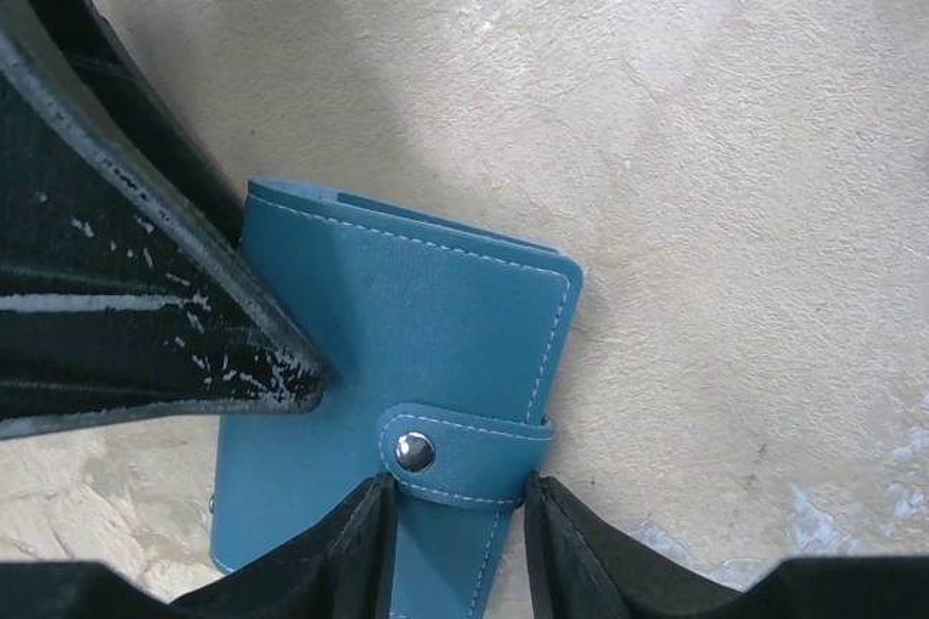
1. Quick one: left or right to line the gripper up with the small metal snap stud @ column 415, row 447?
left
2. Which way in the image, up or down, should the robot move the small metal snap stud @ column 415, row 447 to put it at the card holder @ column 430, row 301?
up
